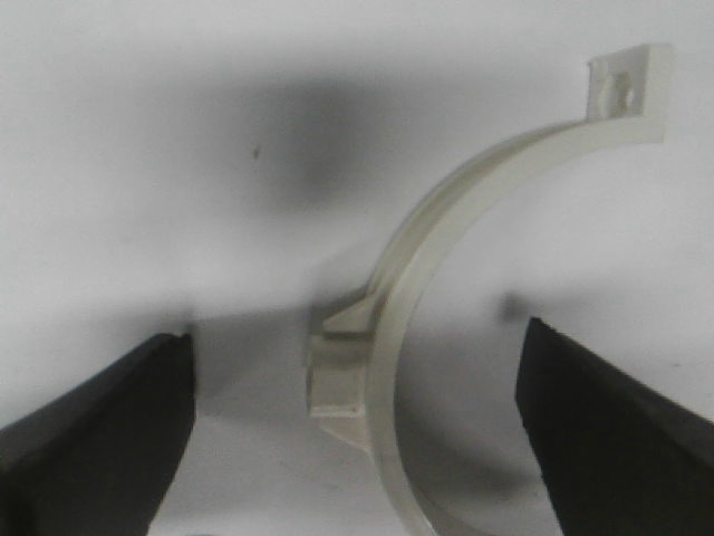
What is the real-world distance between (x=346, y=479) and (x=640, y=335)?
0.293 feet

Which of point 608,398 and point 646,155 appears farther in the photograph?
point 646,155

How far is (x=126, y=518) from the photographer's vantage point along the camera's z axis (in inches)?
3.47

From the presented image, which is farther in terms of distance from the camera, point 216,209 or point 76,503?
point 216,209

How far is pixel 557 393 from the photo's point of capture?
0.103 meters

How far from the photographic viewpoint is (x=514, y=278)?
0.470ft

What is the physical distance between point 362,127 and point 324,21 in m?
0.025

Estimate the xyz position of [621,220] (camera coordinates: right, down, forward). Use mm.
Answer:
(70, -6, 147)

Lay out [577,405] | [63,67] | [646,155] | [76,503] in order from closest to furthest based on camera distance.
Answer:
[76,503]
[577,405]
[63,67]
[646,155]

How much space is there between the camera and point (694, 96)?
0.144 metres

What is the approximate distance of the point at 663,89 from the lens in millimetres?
139

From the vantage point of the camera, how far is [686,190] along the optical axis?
14.8 centimetres

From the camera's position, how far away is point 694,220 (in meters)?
0.150

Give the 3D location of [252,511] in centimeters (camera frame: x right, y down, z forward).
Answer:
(-2.7, 6.8, 13.9)

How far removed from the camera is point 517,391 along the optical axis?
0.398ft

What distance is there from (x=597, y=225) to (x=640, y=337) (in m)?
0.035

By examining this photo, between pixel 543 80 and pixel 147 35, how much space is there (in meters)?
0.093

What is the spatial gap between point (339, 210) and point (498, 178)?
3.8 cm

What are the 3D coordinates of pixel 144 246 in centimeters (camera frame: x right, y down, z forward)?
(-4.9, 0.1, 12.6)

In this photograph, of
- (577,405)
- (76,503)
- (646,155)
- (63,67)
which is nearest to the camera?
(76,503)

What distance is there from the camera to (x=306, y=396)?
0.130 meters

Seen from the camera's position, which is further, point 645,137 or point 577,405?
point 645,137

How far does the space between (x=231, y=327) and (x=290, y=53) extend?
6.6 cm
